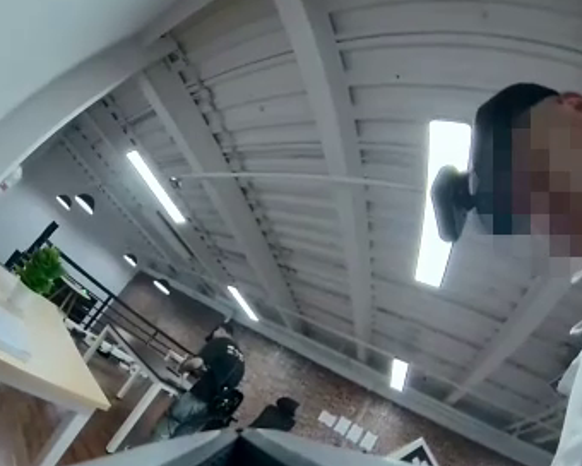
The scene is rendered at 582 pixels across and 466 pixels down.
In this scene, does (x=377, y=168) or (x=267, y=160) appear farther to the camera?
(x=267, y=160)

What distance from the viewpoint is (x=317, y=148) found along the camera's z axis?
2406mm

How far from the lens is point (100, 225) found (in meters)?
4.63

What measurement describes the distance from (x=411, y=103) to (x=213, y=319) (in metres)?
4.49

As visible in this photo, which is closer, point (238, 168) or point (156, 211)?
point (238, 168)

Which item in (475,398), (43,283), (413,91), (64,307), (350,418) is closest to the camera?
(43,283)

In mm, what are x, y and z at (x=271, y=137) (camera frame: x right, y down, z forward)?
(-173, -934, 2566)

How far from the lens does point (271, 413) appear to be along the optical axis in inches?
90.83

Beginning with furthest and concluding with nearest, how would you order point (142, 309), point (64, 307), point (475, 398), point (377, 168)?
1. point (142, 309)
2. point (475, 398)
3. point (64, 307)
4. point (377, 168)

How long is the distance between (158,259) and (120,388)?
9.957 feet

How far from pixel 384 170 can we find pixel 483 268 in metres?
1.28

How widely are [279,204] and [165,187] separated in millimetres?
1520

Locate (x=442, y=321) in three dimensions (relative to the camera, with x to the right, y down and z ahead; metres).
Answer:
(1.915, 0.989, 2.936)

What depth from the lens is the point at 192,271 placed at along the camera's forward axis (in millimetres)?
4869

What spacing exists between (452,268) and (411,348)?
1960 mm

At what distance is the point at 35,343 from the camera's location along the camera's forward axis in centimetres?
53.2

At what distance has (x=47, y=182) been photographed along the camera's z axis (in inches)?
166.12

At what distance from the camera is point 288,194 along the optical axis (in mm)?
3006

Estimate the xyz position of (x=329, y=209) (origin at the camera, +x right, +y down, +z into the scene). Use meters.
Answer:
(0.412, -0.251, 2.857)

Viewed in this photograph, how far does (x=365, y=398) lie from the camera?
4.01 metres

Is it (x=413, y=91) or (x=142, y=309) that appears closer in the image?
(x=413, y=91)

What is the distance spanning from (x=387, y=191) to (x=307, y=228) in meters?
1.18

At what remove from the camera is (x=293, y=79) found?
6.705 ft
